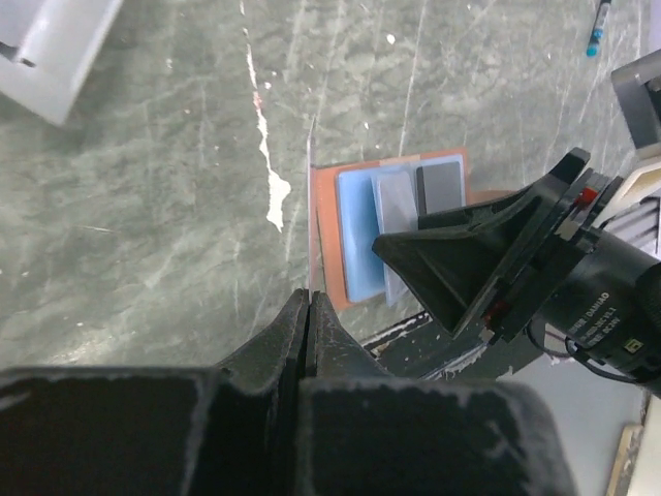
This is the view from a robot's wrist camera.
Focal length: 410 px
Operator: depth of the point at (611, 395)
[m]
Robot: 0.648 m
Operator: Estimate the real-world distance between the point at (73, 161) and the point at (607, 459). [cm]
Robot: 85.8 cm
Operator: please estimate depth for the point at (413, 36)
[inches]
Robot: 12.3 in
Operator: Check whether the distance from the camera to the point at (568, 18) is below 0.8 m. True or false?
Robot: true
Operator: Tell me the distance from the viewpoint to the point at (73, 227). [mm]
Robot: 204 mm
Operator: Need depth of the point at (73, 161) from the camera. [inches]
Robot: 7.9 in
